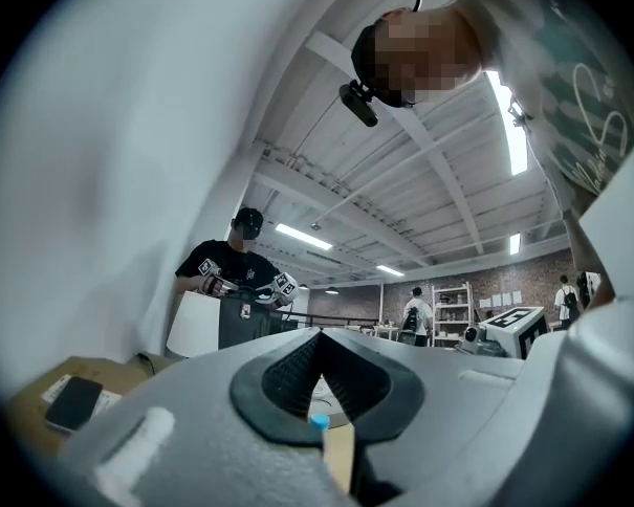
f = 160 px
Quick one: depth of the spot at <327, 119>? 1.435 m
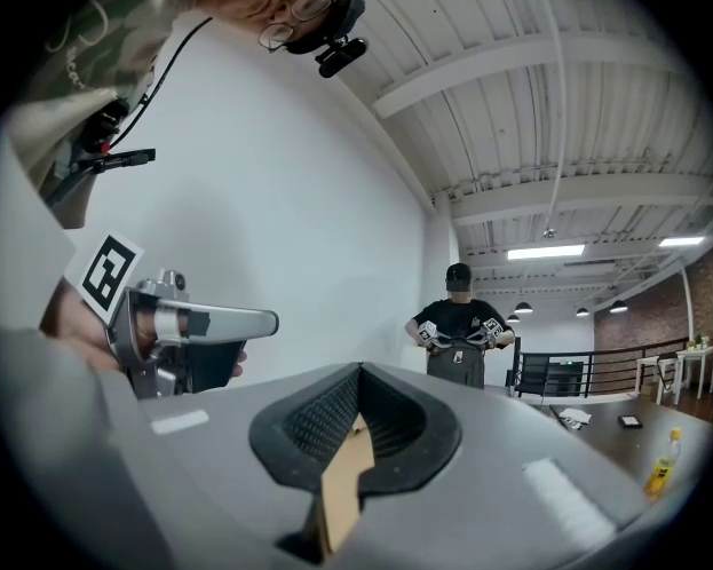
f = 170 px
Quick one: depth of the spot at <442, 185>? 1.891 m
